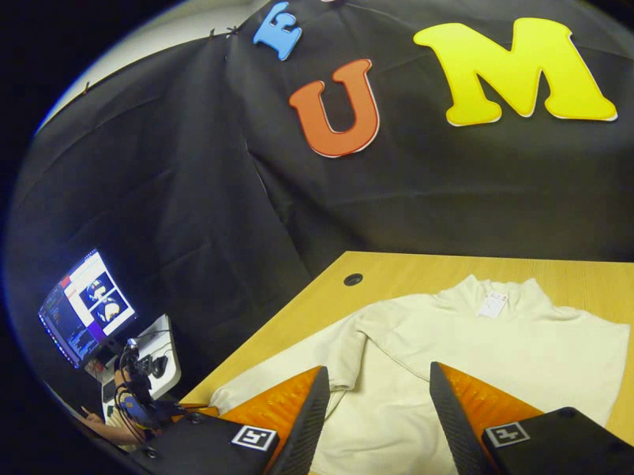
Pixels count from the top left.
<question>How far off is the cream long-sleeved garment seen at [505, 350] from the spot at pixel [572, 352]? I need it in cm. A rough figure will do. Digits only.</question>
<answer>11</answer>
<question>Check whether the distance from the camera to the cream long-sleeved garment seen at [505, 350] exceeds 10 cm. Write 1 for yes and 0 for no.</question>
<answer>1</answer>
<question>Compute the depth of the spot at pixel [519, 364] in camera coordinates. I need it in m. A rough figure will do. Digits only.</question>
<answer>0.23</answer>
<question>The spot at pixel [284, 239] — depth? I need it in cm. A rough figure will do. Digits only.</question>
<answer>103</answer>
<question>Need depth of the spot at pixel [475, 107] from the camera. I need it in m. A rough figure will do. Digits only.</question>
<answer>0.39</answer>
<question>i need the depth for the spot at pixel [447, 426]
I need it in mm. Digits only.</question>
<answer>72</answer>
